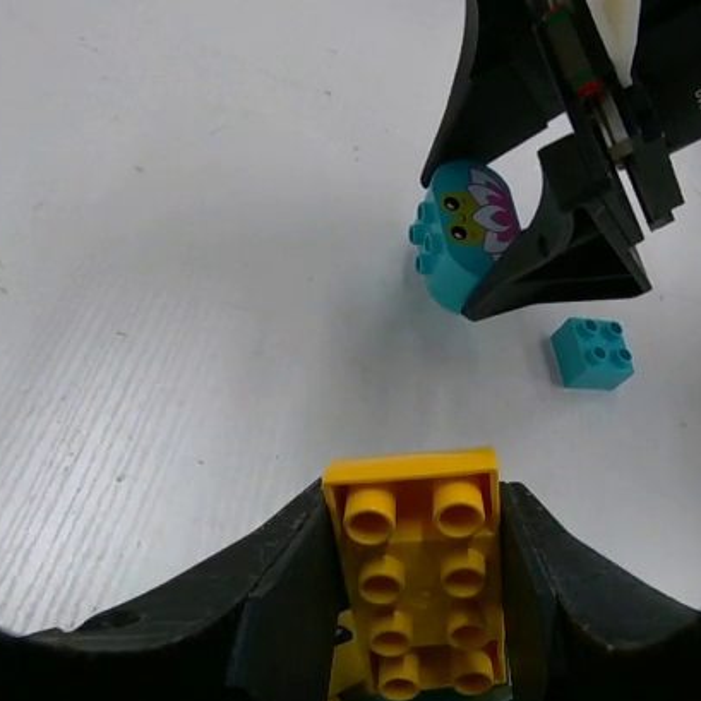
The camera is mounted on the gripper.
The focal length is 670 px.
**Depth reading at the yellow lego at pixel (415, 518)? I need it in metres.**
Roughly 0.133 metres.

